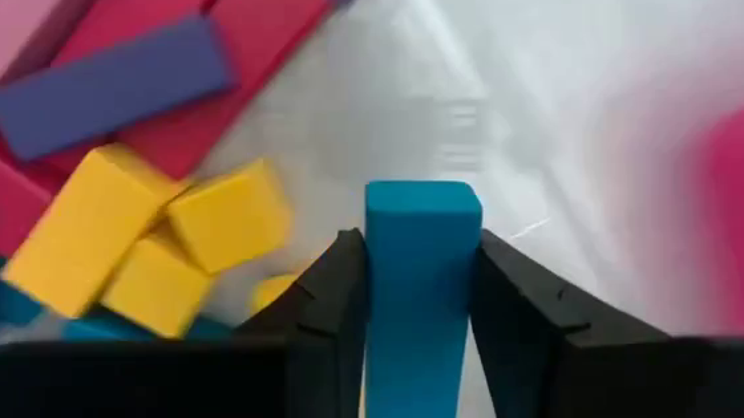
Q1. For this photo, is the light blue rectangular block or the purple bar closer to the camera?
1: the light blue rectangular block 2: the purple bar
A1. 1

